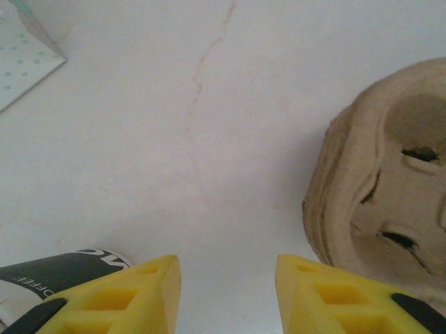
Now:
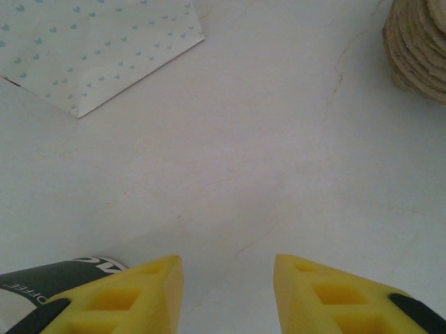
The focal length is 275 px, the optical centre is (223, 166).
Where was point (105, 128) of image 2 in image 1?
out of view
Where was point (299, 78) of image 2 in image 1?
[160, 92]
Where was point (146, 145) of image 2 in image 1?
[18, 176]
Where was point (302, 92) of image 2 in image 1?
[164, 106]
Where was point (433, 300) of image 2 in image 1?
hidden
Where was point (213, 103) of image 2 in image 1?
[80, 125]
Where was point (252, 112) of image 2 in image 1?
[119, 131]
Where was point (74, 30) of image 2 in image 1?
out of view
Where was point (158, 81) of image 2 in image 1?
[24, 109]
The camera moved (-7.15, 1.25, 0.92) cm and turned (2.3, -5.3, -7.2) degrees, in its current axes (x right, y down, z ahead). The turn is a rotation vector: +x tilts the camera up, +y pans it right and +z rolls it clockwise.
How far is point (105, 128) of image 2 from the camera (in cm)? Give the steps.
Match in image 1: out of view, so can't triangulate
Depth ≈ 19.9 cm
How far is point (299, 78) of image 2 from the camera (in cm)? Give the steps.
Match in image 1: (160, 92)
Lens distortion: small
Without the rotation = (160, 92) rotated by (-2.3, 5.3, 7.2) degrees = (196, 99)
Shift in x = 196 − 299 = -103 px
Pixels from centre = 196 − 223 = -27 px
Depth = (focal length × move right − pixels from centre × move ahead) ÷ shift = (275 × (-7.15) − (-27) × 0.92) ÷ (-103) = (-1966.25 − (-24.84)) ÷ (-103) = -1941.41 ÷ (-103) = 18.8 cm
